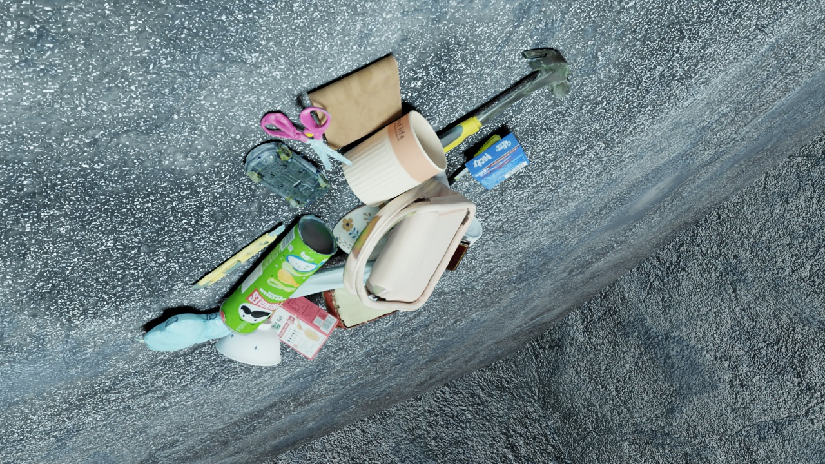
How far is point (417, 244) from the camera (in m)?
0.767
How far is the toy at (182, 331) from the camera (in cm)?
94.3
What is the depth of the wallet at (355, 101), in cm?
67.0
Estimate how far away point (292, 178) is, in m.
0.685
